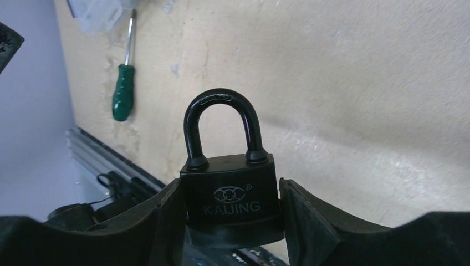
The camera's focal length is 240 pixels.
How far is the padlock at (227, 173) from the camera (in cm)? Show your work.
Physical size: about 8.6 cm
Edge pixels: (215, 88), (238, 247)
Size in the image = sqrt((238 - 215)^2 + (247 - 88)^2) = 161 px
Depth = focal length * physical size / size in the image = 240 * 8.6 / 161 = 12.8 cm
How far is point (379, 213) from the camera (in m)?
0.194
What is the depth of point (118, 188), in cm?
45.7
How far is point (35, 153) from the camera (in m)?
0.530
